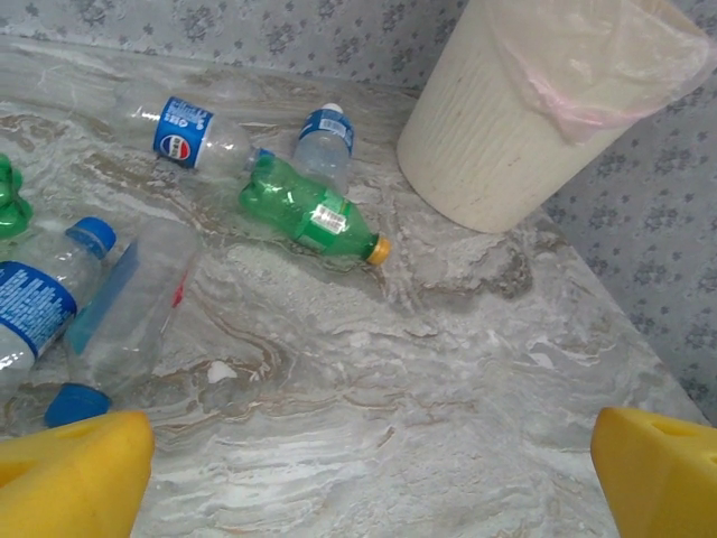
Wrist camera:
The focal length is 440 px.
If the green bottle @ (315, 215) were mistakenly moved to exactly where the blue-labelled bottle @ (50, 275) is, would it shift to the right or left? left
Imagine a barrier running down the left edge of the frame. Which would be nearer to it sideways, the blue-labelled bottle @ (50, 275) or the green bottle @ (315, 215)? the blue-labelled bottle
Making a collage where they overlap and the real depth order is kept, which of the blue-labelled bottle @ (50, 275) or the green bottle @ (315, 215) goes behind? the green bottle
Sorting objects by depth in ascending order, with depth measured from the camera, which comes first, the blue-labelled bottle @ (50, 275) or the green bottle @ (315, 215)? the blue-labelled bottle
